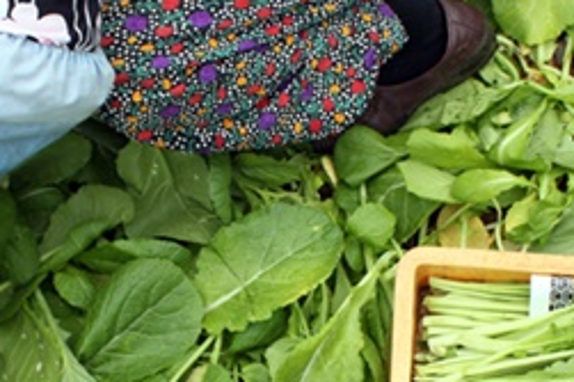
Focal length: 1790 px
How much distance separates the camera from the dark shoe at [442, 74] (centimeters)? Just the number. 171.5
